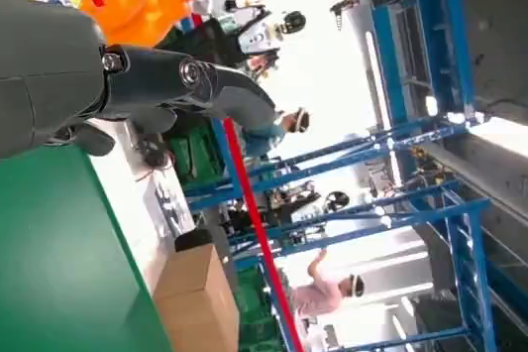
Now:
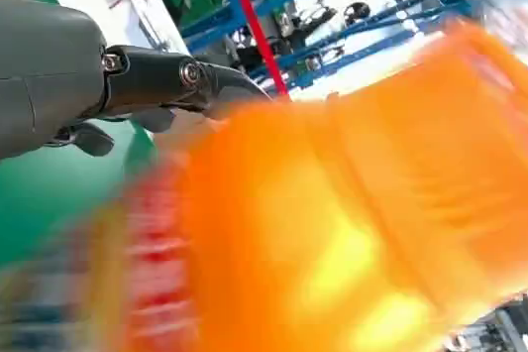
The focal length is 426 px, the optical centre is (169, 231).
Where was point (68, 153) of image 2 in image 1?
[81, 305]
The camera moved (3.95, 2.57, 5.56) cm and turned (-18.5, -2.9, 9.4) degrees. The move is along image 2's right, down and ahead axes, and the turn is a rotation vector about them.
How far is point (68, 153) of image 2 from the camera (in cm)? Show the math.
Match in image 1: (81, 305)
Lens distortion: small
Corrected for the turn = (81, 305) rotated by (18.5, 2.9, -9.4) degrees = (106, 178)
Parallax in x = 106 − 68 = 38 px
Pixels from centre = 106 − 169 = -63 px
Depth = (focal length × move right − pixels from centre × move ahead) / parallax = (426 × 3.95 − (-63) × 5.56) / 38 = (1682.7 − (-350.28)) / 38 = 2032.98 / 38 = 53.5 cm
